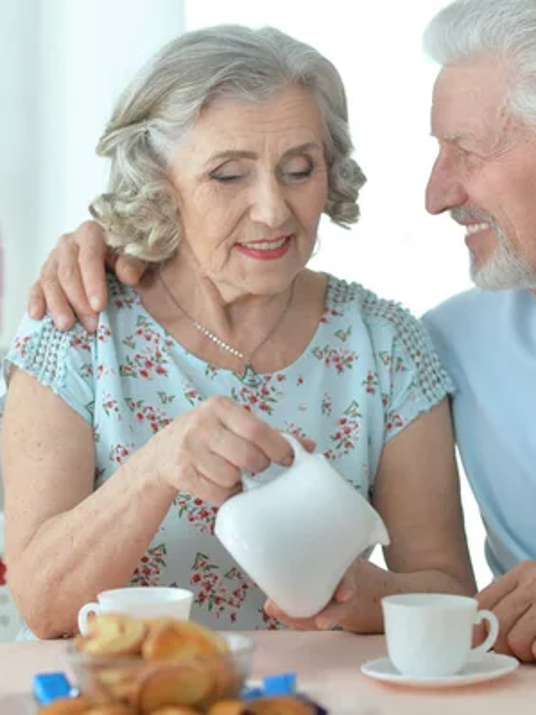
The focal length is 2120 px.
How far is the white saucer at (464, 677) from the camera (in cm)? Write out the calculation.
Endpoints: (361, 673), (517, 668)
Real span ≈ 13.8 cm
Span in pixels = √((517 - 361)² + (673 - 668)²) = 156 px
Depth = focal length · real span / span in pixels = 2120 · 13.8 / 156 = 187.5 cm
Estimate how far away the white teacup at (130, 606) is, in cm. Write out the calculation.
Endpoints: (78, 612), (193, 599)
Real span ≈ 10.1 cm
Span in pixels = √((193 - 78)² + (612 - 599)²) = 116 px
Depth = focal length · real span / span in pixels = 2120 · 10.1 / 116 = 184.6 cm
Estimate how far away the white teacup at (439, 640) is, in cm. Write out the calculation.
Endpoints: (384, 630), (499, 630)
Real span ≈ 10.0 cm
Span in pixels = 499 - 384 = 115 px
Depth = focal length · real span / span in pixels = 2120 · 10.0 / 115 = 184.3 cm
